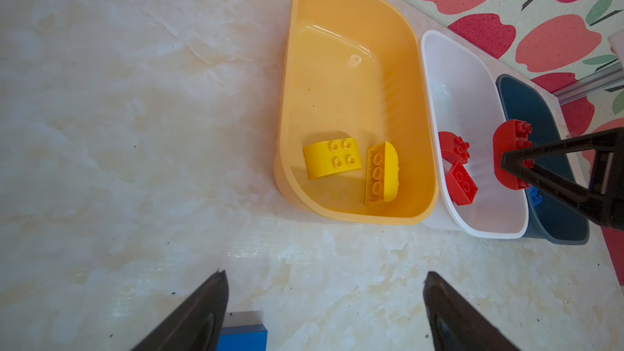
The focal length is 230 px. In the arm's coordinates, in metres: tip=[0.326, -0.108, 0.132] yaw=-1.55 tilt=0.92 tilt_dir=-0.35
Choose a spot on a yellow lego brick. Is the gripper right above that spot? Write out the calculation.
Yellow lego brick: pixel (331, 157)
Where the gripper would land: (261, 265)
Gap right in the picture ≈ 0.056 m
Gap up in the picture ≈ 0.092 m
Picture right, in the arm's axes = (cos(yaw), sin(yaw)) = (cos(-1.55), sin(-1.55)) = (0.021, -1.000)
Picture up, in the arm's axes = (-sin(yaw), cos(yaw)) = (1.000, 0.021)
Move = gap right × picture right + gap up × picture up = 0.056 × (0.021, -1.000) + 0.092 × (1.000, 0.021) = (0.093, -0.054) m
New position = tip + move = (0.326, -0.108) + (0.093, -0.054) = (0.419, -0.162) m
Length of the move = √(0.093² + (-0.054)²) = 0.108 m
Lined up (within 0.02 m)? 0.108 ≥ 0.02, so no
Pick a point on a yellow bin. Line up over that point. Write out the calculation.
Yellow bin: pixel (354, 91)
Where the gripper would land: (261, 265)
Gap right in the picture ≈ 0.100 m
Gap up in the picture ≈ 0.189 m
Picture right, in the arm's axes = (cos(yaw), sin(yaw)) = (cos(-1.55), sin(-1.55)) = (0.021, -1.000)
Picture up, in the arm's axes = (-sin(yaw), cos(yaw)) = (1.000, 0.021)
Move = gap right × picture right + gap up × picture up = 0.100 × (0.021, -1.000) + 0.189 × (1.000, 0.021) = (0.191, -0.096) m
New position = tip + move = (0.326, -0.108) + (0.191, -0.096) = (0.517, -0.204) m
Length of the move = √(0.191² + (-0.096)²) = 0.214 m
Already lined up (within 0.02 m)? 0.214 ≥ 0.02, so no
